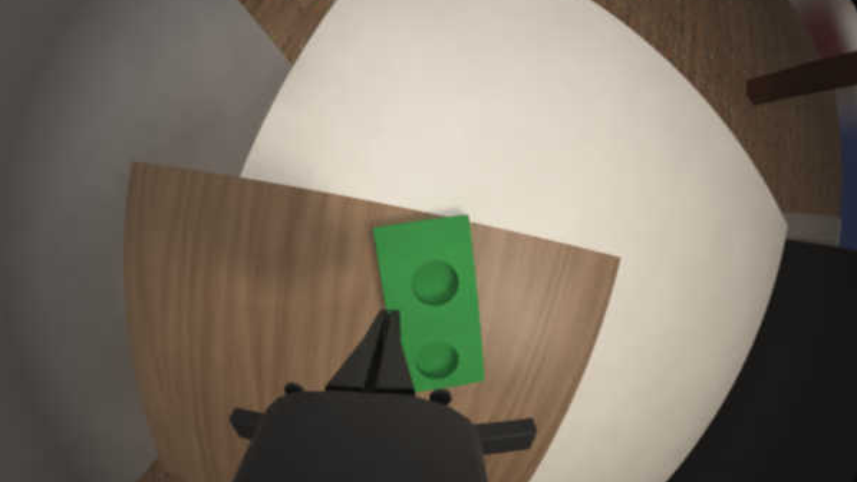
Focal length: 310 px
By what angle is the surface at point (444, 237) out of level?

~0 degrees

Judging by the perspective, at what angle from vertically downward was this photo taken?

~7 degrees

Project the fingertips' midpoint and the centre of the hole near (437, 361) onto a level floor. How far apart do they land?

~5.1 centimetres

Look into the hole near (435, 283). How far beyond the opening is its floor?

~0.8 centimetres

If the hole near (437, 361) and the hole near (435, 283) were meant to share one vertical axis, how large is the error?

~5.1 centimetres

